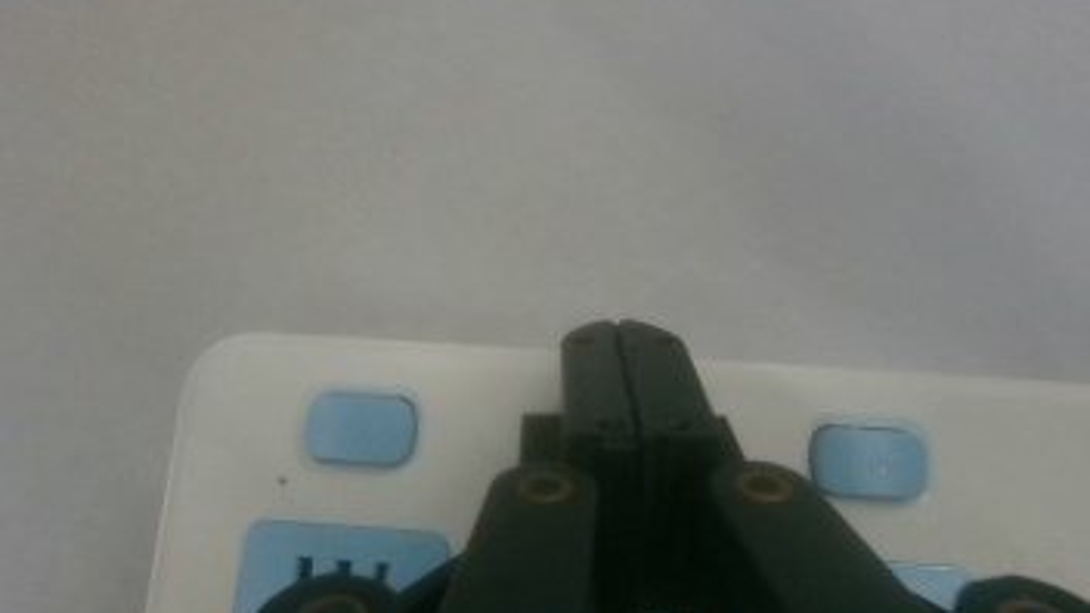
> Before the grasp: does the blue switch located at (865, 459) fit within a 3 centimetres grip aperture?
Yes.
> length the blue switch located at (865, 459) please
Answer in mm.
19 millimetres.
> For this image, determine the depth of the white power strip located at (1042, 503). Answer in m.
0.110 metres.
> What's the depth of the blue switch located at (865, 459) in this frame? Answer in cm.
11.0 centimetres.
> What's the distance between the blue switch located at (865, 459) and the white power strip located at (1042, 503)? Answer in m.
0.030 metres.
